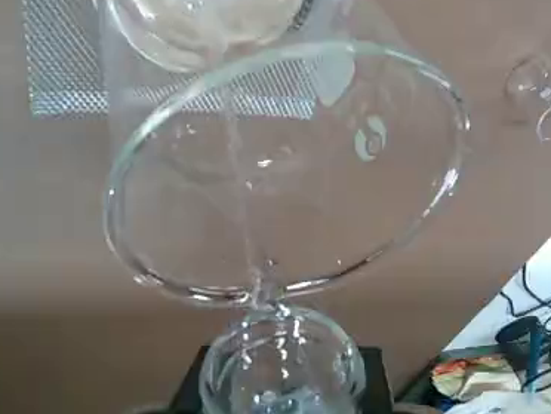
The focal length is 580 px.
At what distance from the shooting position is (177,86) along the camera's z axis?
9.88 inches

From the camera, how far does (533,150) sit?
1.901 ft

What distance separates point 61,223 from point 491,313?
2.185 feet

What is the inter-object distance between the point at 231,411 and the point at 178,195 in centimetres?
6.0

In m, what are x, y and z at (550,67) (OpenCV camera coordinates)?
(0.246, -0.125, 0.487)

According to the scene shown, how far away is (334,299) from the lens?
709mm

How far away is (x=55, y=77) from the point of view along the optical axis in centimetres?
23.4

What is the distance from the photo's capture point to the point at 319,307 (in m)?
0.72

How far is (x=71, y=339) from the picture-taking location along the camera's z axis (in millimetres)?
629

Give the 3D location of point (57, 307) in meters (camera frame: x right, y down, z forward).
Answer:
(-0.209, 0.096, 0.579)

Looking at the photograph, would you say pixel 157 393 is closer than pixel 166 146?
No

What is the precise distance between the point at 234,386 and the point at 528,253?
71.0 centimetres

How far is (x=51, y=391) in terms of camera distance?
0.70 m

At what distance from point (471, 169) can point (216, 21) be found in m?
0.42

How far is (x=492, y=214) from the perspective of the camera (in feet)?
2.14

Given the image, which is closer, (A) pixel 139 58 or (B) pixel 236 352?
(B) pixel 236 352

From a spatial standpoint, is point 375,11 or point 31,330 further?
point 31,330
